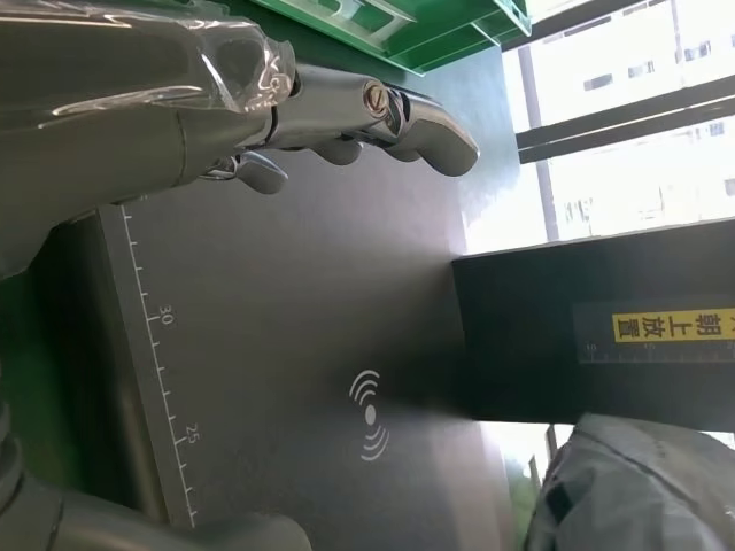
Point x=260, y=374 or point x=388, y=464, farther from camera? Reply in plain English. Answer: Point x=388, y=464 is farther.
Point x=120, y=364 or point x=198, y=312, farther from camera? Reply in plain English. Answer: Point x=198, y=312 is farther.
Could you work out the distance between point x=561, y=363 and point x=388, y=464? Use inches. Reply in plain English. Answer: The distance is about 6.7 inches.
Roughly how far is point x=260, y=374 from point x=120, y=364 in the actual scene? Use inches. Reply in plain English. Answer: roughly 2.7 inches
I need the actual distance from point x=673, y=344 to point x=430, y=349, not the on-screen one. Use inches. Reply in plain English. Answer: I'd say 6.6 inches.
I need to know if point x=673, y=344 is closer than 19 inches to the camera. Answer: Yes
